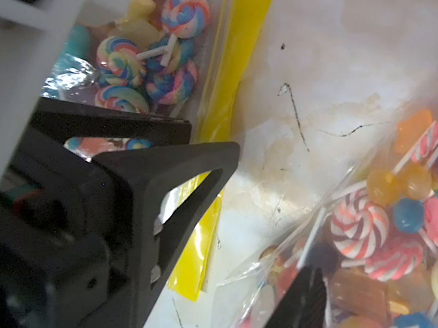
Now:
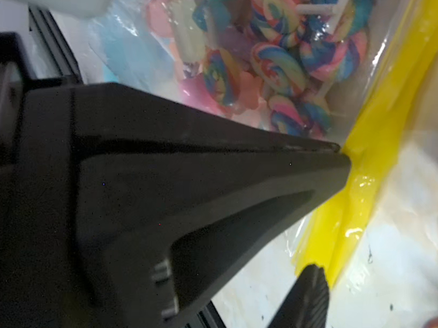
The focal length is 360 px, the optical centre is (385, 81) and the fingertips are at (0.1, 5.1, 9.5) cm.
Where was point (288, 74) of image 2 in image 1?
[134, 104]
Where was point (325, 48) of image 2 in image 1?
[165, 81]
